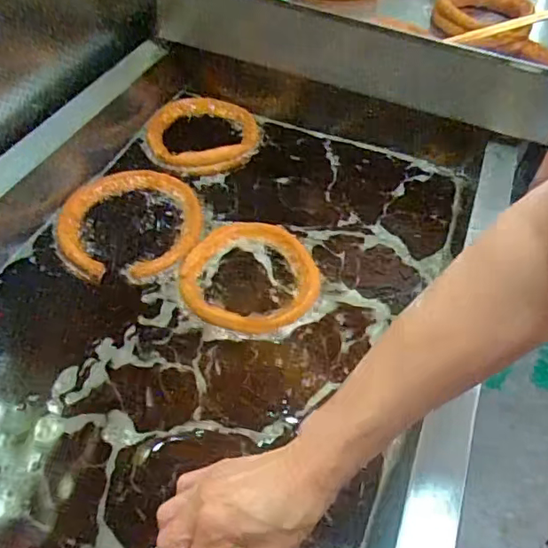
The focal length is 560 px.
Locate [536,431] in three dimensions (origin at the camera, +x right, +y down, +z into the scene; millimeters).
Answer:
(621, 373, 1327)

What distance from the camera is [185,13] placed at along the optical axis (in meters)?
0.847

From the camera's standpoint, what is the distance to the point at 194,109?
2.996 ft

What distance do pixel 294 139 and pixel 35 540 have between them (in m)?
0.650

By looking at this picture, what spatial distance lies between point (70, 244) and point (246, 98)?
39.2 centimetres

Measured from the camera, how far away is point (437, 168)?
0.859 meters

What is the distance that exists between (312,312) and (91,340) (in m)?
0.246

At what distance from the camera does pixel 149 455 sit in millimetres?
523

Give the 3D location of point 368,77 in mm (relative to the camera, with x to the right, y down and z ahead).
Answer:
(131, -272, 774)

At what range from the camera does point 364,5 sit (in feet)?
3.580

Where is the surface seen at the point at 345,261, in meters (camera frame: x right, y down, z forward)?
(0.091, -0.016, 0.715)

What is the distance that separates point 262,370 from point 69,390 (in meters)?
0.194

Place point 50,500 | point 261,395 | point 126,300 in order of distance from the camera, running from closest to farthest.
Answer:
point 50,500, point 261,395, point 126,300

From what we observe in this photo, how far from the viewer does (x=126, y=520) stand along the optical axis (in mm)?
482

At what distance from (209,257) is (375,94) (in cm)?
33.8

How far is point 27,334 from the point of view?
59.7 cm

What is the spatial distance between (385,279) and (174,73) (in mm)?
494

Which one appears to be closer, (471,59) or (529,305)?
(529,305)

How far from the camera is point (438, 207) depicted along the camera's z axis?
31.57 inches

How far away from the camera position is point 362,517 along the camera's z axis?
1.603 feet

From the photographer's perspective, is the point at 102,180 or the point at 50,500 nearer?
the point at 50,500

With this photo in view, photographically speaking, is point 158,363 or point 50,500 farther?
point 158,363

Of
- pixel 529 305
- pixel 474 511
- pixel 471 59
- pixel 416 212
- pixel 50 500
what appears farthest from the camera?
pixel 474 511
